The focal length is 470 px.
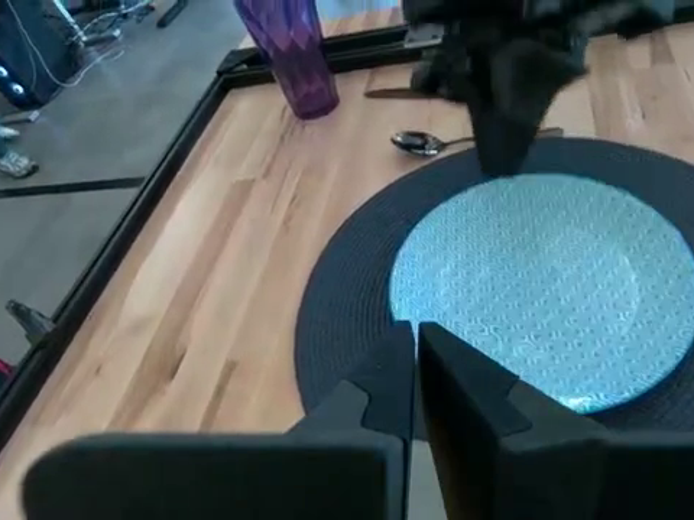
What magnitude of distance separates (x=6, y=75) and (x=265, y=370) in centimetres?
348.3

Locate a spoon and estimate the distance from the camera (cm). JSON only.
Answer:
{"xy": [421, 142], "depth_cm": 50.8}

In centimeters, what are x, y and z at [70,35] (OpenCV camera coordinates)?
(-192.9, -157.3, 339.5)

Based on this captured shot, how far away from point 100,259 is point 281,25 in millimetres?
327

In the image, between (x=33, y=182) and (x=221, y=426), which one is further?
(x=33, y=182)

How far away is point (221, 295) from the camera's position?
1.487ft

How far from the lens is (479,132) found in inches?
12.34

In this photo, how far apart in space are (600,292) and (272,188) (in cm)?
36.2

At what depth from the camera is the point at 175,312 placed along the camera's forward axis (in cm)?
45.7

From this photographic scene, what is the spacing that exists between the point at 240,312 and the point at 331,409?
380mm

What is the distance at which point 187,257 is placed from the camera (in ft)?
1.660

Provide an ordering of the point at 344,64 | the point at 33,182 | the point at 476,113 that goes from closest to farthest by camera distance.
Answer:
the point at 476,113 → the point at 344,64 → the point at 33,182

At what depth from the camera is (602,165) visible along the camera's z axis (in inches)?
16.17

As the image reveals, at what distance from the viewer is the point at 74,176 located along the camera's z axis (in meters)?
2.440

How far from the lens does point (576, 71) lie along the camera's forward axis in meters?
0.275

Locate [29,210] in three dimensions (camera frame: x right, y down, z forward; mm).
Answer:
(-1527, -240, 2350)

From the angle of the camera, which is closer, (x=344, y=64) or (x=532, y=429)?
(x=532, y=429)

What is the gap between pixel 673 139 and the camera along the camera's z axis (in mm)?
412
